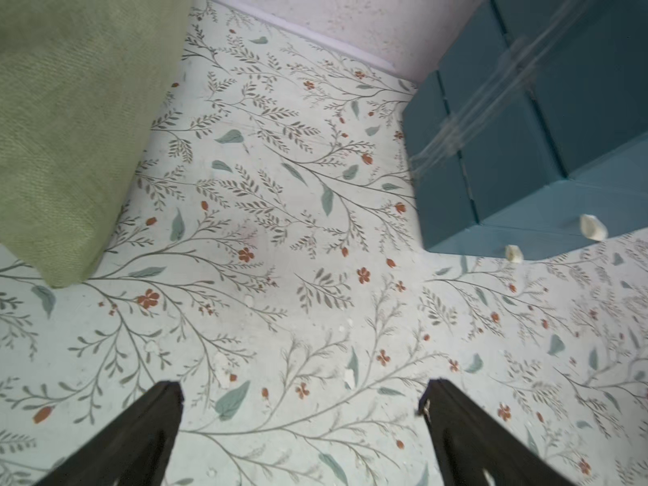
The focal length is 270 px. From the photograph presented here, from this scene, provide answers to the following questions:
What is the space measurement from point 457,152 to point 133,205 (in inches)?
13.15

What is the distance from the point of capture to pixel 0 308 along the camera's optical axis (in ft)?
0.62

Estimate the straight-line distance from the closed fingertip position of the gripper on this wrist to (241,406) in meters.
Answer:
0.16

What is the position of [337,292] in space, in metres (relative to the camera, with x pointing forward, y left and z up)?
(0.282, -0.013, -0.047)

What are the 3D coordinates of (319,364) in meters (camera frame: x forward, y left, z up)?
(0.251, 0.006, -0.105)

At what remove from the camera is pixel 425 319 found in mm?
304

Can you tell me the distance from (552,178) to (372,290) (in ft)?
0.57

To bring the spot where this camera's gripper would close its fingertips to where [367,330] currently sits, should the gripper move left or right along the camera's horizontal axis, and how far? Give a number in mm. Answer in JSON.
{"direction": "right", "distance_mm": 47}

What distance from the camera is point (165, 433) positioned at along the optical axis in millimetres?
79

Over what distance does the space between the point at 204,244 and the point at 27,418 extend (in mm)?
162

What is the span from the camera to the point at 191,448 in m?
0.20

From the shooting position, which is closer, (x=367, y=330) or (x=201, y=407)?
(x=201, y=407)

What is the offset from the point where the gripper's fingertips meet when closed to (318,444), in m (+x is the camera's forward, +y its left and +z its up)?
(0.134, 0.001, -0.109)

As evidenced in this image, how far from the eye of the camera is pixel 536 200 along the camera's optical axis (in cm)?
24.0

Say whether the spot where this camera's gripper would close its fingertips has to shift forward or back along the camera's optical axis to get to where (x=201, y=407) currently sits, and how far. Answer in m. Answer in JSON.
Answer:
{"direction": "forward", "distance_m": 0.115}

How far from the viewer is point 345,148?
14.10 inches

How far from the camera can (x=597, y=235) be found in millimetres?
257

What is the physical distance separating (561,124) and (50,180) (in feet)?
1.15

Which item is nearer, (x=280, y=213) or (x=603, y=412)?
(x=280, y=213)

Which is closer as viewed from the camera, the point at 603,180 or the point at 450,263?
the point at 603,180

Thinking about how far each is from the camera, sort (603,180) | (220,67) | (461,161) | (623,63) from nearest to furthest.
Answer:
(623,63), (603,180), (461,161), (220,67)

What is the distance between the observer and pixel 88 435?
183 mm

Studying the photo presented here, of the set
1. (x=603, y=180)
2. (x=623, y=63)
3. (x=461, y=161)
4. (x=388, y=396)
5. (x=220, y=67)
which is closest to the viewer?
(x=623, y=63)

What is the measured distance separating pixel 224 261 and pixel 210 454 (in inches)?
5.66

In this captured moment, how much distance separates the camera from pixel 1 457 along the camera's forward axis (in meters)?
0.17

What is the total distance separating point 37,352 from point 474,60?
1.508 ft

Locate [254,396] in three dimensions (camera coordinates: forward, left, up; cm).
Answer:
(22.5, 5.9, -12.0)
